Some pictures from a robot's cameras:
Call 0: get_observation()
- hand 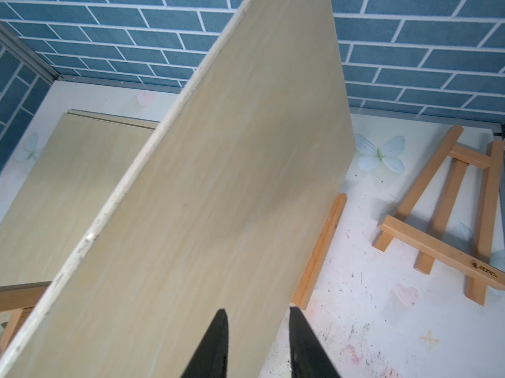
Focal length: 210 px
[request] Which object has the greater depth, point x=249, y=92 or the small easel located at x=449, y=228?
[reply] The small easel located at x=449, y=228
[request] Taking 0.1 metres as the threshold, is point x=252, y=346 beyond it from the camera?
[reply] Yes
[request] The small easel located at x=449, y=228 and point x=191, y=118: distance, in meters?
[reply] 0.488 metres
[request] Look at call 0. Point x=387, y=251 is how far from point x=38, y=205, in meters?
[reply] 0.781 metres
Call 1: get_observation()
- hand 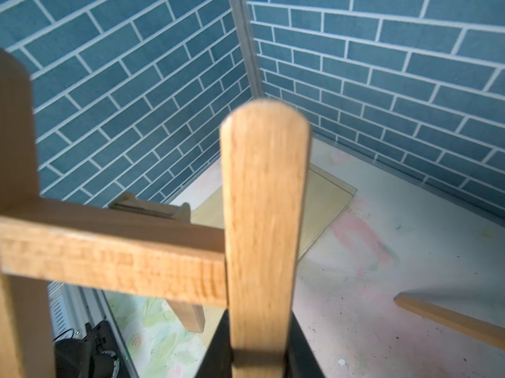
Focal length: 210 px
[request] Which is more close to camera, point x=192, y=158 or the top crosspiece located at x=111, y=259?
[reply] The top crosspiece located at x=111, y=259
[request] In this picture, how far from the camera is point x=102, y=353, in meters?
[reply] 0.436 metres
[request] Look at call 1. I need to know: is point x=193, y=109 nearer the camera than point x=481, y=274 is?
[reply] No
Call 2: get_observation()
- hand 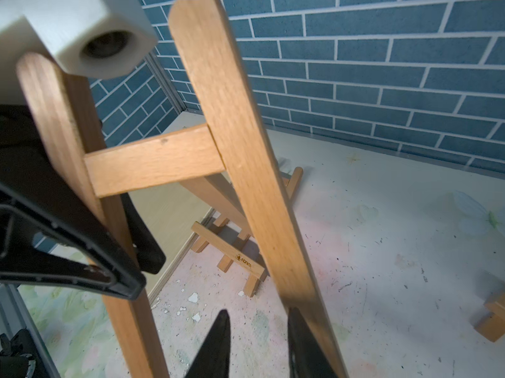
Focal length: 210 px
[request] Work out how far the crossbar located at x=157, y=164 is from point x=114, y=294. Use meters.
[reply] 0.064 metres
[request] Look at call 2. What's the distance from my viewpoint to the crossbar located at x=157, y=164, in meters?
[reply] 0.087 metres
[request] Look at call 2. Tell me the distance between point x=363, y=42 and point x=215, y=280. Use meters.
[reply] 0.511 metres
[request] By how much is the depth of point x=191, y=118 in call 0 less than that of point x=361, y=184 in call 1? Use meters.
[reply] 0.431 metres
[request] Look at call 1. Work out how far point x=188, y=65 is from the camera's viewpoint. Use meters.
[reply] 0.564 metres
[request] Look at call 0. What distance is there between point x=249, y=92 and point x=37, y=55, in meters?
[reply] 0.804 metres
